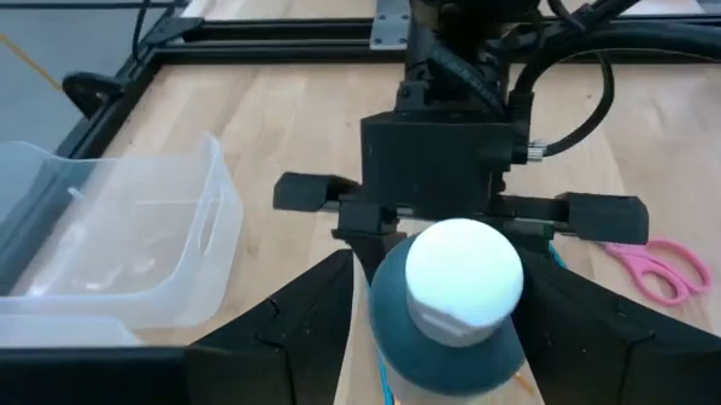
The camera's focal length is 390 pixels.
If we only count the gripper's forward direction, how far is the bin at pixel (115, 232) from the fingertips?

229 mm or so.

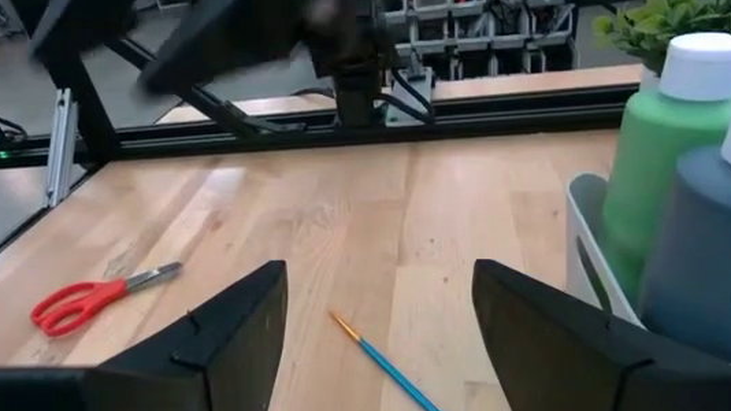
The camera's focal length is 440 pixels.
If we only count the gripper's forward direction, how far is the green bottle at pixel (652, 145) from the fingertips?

97 mm or so.

